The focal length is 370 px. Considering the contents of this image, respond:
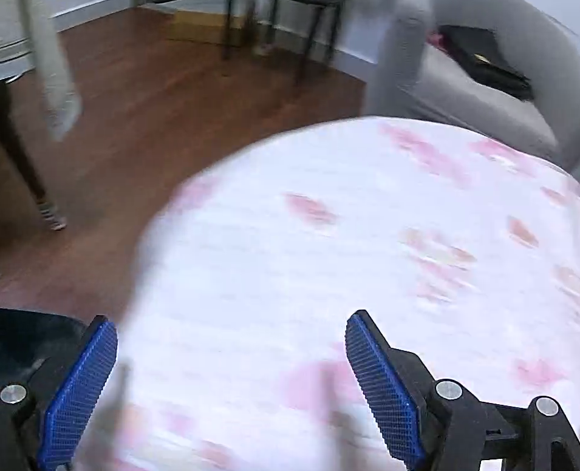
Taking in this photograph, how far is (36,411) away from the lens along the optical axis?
0.06 m

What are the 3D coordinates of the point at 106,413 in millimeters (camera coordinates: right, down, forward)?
(-66, 68, 116)

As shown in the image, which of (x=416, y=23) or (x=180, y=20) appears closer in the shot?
(x=416, y=23)

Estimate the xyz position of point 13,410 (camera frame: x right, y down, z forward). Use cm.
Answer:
(-5.7, 3.9, 5.7)

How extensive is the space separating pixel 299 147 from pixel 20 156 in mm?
631

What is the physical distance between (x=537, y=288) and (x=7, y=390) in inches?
11.01

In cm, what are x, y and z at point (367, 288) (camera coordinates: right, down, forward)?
(3.9, 2.6, 18.4)

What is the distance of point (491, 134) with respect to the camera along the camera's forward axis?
890mm

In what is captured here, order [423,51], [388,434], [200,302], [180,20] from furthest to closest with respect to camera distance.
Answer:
[180,20] → [423,51] → [200,302] → [388,434]

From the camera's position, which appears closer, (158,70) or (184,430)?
(184,430)

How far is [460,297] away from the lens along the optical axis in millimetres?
194

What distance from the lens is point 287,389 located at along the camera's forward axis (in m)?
0.14

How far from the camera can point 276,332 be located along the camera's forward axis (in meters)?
0.16

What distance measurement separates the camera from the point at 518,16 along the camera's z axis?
1.00m

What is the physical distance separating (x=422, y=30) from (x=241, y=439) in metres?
0.93

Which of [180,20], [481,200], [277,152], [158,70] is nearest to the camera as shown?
[277,152]

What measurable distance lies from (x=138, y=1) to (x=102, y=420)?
2401 millimetres

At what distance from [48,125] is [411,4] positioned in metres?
0.83

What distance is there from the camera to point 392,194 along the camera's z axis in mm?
236

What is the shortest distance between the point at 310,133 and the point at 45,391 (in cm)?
23.3

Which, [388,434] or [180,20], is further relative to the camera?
[180,20]

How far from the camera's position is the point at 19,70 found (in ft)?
1.26

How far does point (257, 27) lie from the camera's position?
1.59m
